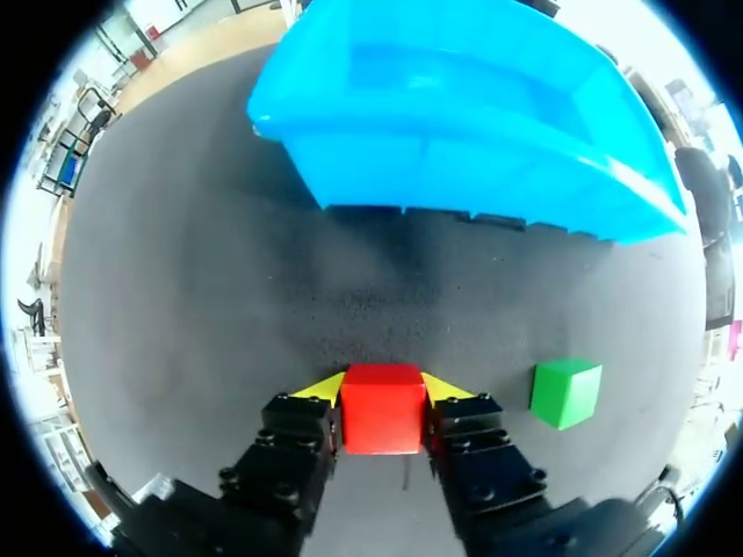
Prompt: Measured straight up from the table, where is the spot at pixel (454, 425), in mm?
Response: 41

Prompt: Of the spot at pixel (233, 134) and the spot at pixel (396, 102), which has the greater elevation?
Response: spot at pixel (396, 102)

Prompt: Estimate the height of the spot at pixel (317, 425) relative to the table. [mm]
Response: 40

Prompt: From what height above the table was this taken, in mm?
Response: 109

